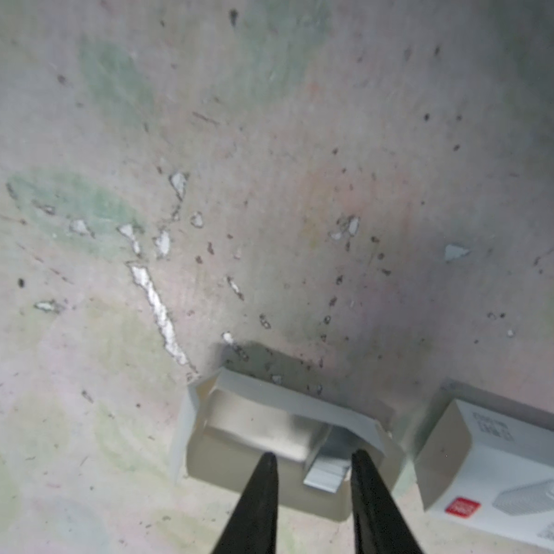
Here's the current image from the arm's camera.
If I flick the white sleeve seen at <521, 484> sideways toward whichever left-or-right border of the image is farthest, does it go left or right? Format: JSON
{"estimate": "left"}
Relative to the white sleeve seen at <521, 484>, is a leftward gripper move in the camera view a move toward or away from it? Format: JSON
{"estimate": "away from"}
